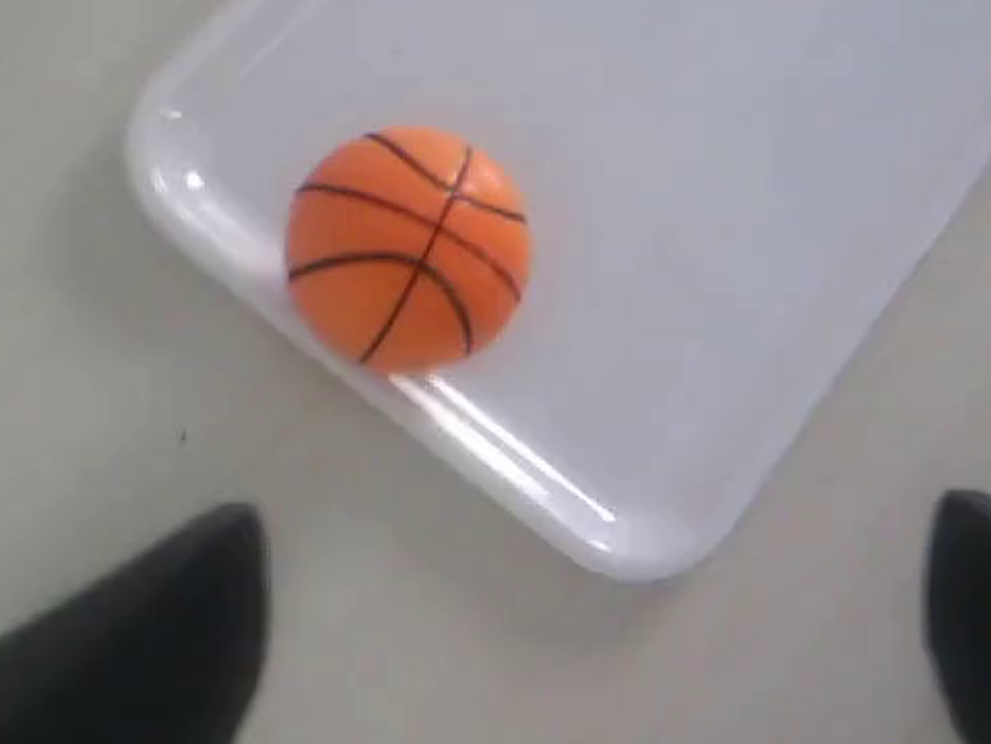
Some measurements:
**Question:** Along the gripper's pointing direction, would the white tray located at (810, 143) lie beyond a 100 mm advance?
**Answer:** Yep

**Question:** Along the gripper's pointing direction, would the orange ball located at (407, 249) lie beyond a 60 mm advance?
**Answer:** Yep

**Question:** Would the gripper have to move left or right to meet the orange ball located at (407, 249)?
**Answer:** left

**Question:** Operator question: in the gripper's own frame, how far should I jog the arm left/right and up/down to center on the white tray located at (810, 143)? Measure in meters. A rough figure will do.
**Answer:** right 0.06, up 0.02

